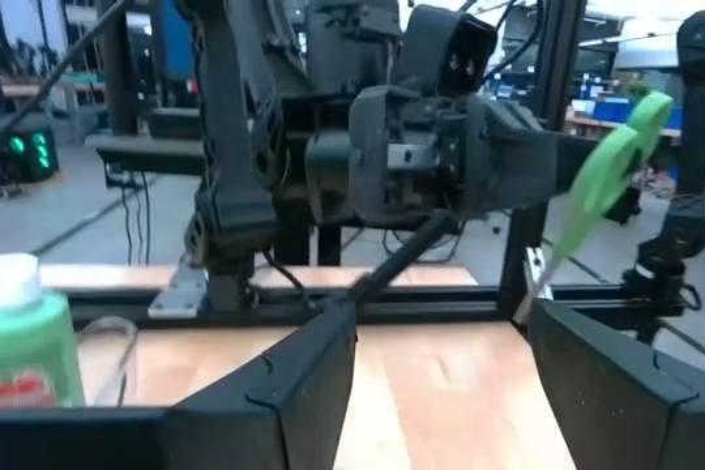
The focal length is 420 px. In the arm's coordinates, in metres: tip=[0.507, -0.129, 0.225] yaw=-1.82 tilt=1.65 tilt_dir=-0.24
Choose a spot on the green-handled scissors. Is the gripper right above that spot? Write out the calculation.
Green-handled scissors: at (619, 157)
Spot straight below the gripper: below the image
Gap right in the image ≈ 0.083 m
Gap up in the image ≈ 0.089 m
Image right, in the arm's axes = (cos(yaw), sin(yaw)) = (cos(-1.82), sin(-1.82)) = (-0.247, -0.969)
Image up, in the arm's axes = (-sin(yaw), cos(yaw)) = (0.969, -0.247)
Move = gap right · image right + gap up · image up = 0.083 · (-0.247, -0.969) + 0.089 · (0.969, -0.247) = (0.066, -0.102) m
New position = tip + move = (0.507, -0.129) + (0.066, -0.102) = (0.573, -0.231) m
Length of the move = √(0.066² + (-0.102)²) = 0.121 m
Lined up (within 0.02 m)? 0.121 ≥ 0.02, so no
